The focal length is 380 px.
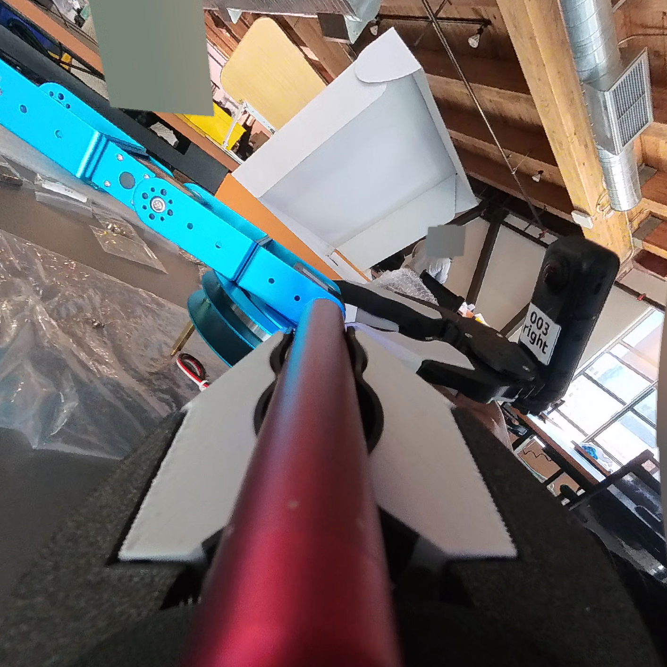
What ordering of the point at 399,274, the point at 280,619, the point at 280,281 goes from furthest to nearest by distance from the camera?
the point at 399,274, the point at 280,281, the point at 280,619

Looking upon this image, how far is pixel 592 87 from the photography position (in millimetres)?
2992

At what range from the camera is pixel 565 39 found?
3148 mm

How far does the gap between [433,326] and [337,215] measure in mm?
545

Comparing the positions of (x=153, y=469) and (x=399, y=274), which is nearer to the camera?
(x=153, y=469)

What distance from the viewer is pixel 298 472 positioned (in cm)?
6.2

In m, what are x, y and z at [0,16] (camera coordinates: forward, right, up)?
(1.016, -0.840, 0.789)

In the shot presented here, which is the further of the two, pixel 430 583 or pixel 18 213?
pixel 18 213

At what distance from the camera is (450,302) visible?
89.38 inches

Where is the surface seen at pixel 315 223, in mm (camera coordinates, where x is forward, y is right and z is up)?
(778, -37, 213)

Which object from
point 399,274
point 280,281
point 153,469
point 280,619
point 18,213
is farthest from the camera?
point 399,274

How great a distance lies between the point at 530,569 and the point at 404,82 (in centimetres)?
62.5

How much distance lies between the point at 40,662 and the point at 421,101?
0.684 metres

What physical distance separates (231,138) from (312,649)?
1.718 meters

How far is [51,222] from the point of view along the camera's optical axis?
294 millimetres

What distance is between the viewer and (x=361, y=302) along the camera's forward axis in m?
0.279

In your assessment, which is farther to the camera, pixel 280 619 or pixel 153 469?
pixel 153 469

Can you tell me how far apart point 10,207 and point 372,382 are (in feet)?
1.018

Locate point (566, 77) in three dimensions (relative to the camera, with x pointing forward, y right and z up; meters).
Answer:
(3.354, 1.889, 2.057)

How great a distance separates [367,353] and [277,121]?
58.42 inches

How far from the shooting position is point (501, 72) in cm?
470.2

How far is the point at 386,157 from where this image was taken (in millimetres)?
678

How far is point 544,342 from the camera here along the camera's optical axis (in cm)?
26.1
